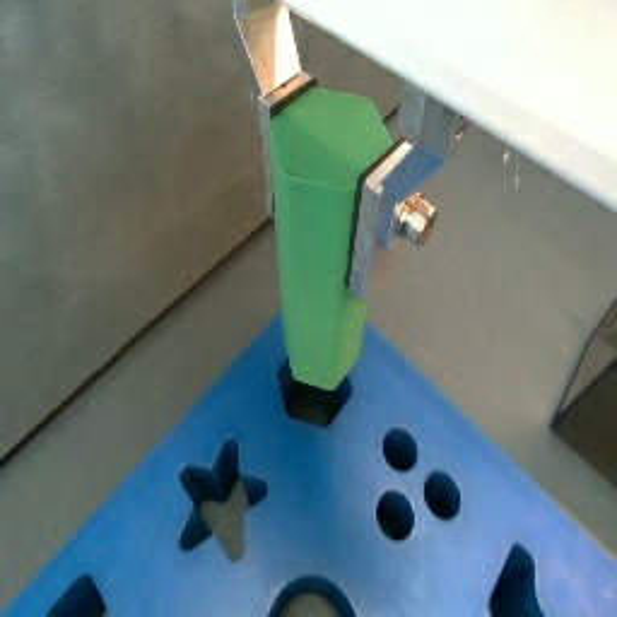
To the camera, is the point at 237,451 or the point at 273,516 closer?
the point at 273,516

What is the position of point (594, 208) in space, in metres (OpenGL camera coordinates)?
(0.279, 0.074, -0.357)

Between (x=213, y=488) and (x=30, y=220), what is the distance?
148 mm

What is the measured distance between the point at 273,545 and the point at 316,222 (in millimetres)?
119

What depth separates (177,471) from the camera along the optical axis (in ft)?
0.63

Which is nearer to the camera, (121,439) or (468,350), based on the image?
(121,439)

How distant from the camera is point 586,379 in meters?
0.26

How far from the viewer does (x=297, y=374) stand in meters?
0.18

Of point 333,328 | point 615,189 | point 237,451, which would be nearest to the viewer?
point 615,189

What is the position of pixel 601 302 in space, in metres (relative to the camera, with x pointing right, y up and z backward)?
(0.245, 0.005, -0.305)

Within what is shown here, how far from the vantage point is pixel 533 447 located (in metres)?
0.25

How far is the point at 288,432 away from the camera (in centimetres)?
20.1

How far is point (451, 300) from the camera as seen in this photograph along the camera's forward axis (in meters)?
0.30

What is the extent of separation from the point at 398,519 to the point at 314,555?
0.165 feet

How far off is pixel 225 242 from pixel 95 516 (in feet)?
0.59

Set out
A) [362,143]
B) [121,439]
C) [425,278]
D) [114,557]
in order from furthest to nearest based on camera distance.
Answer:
[425,278]
[121,439]
[114,557]
[362,143]

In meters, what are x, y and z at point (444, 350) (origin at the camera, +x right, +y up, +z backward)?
(0.108, -0.022, -0.283)

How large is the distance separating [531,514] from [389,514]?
0.224 ft

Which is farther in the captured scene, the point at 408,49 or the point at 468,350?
the point at 468,350

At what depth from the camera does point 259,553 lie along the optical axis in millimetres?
174

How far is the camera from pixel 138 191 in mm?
244

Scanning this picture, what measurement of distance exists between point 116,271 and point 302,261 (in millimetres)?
174

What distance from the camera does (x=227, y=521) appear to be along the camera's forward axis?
222 mm
